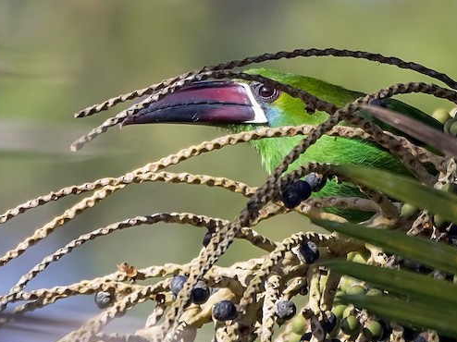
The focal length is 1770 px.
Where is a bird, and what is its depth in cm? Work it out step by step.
Position in the image: (279, 113)
Edge pixels: (129, 115), (406, 168)
Size in pixels = sqrt((406 - 129)^2 + (168 - 115)^2) = 282 px
True size ≈ 15.5 cm
Depth = focal length * true size / size in pixels = 1770 * 15.5 / 282 = 97.3 cm
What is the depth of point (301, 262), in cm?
65.4
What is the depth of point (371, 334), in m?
0.631
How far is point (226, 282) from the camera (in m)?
0.665
